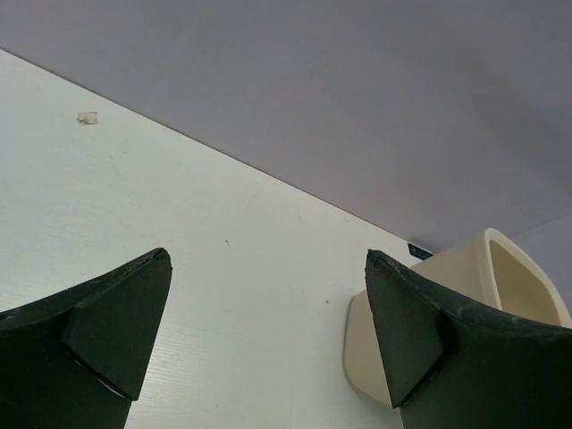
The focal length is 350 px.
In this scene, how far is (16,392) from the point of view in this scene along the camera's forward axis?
0.065 meters

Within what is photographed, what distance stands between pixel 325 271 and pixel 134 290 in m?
0.543

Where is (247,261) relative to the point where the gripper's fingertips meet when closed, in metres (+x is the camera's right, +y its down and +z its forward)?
(-0.044, 0.050, 0.394)

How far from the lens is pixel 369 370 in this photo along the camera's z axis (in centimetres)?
51.7

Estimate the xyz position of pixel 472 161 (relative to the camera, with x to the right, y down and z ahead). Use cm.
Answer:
(34.4, -10.1, 62.0)

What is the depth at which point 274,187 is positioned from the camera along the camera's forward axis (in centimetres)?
65.4

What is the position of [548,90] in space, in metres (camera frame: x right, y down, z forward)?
(0.386, -0.182, 0.498)

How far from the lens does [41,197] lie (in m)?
0.411

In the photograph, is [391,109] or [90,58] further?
[391,109]

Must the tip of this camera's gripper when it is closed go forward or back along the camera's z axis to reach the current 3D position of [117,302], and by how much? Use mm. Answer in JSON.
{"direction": "back", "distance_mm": 48}

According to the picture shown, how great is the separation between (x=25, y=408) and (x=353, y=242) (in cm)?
68.3

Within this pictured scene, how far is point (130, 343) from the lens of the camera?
0.364 ft

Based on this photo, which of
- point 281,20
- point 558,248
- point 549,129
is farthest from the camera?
point 558,248

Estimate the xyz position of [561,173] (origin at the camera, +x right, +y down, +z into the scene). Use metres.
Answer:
(0.523, -0.082, 0.643)

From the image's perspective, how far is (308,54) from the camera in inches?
18.09

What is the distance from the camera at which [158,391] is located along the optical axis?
1.284 ft

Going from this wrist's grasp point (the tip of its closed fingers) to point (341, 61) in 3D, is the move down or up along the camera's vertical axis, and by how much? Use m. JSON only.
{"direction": "up", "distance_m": 0.226}

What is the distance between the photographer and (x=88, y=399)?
0.087 m

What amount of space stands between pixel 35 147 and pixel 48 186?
0.182 ft

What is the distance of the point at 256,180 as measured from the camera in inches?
24.95

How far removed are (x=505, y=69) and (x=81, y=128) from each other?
58.4cm

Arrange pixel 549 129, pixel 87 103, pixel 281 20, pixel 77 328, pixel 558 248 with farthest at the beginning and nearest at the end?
pixel 558 248 > pixel 549 129 > pixel 87 103 > pixel 281 20 > pixel 77 328

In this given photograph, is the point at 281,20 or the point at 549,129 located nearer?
the point at 281,20

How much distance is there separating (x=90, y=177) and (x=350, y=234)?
1.598ft

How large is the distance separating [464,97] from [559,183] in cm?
33.0

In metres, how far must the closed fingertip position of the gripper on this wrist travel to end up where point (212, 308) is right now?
0.353

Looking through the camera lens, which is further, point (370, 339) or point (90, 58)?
point (370, 339)
